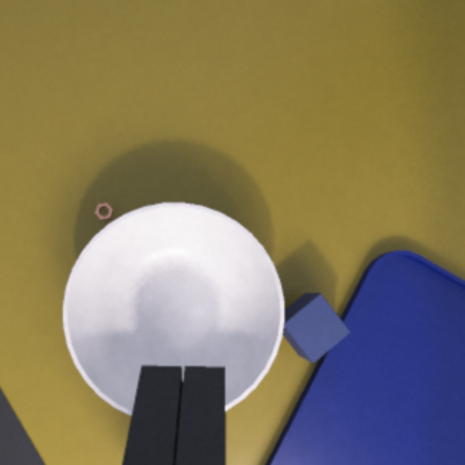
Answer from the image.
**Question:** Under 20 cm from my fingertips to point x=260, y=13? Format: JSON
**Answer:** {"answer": false}

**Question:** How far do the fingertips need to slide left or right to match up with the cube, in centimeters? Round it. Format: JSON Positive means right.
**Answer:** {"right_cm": 9}

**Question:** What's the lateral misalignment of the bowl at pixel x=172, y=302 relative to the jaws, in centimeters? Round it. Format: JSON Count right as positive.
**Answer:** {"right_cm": -3}

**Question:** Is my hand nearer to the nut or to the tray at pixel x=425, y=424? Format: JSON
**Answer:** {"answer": "nut"}

